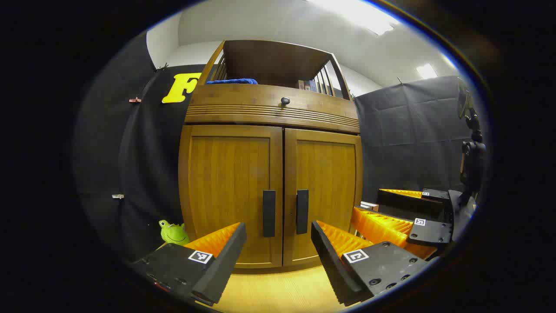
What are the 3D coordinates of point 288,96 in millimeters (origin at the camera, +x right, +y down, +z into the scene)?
(38, -217, 389)

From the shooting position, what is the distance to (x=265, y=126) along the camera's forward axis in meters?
0.368

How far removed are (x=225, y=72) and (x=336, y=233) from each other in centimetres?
96.9

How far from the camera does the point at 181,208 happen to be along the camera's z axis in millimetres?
285

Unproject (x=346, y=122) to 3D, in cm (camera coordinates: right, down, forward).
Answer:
(23.8, -13.7, 41.2)

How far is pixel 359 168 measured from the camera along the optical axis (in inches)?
16.23

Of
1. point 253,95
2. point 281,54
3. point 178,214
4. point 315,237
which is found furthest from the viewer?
point 178,214

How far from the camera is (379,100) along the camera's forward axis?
3.269 feet

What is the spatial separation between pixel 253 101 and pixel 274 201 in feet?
1.022

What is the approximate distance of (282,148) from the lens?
0.361 meters

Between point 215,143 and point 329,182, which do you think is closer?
point 215,143

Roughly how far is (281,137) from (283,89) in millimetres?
186

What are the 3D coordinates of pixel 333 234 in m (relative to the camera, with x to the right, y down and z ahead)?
(0.055, 0.082, 0.105)

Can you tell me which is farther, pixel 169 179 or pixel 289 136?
pixel 169 179

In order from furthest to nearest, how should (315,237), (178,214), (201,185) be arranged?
(178,214), (201,185), (315,237)

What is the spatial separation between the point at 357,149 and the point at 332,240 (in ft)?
1.343

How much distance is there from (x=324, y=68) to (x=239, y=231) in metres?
0.945

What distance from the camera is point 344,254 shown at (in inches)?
2.54

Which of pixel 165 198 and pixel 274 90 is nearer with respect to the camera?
pixel 274 90

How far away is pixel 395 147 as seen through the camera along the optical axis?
0.883 m

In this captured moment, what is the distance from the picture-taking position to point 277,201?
1.133ft

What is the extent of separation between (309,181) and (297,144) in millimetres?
118

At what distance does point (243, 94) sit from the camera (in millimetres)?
363
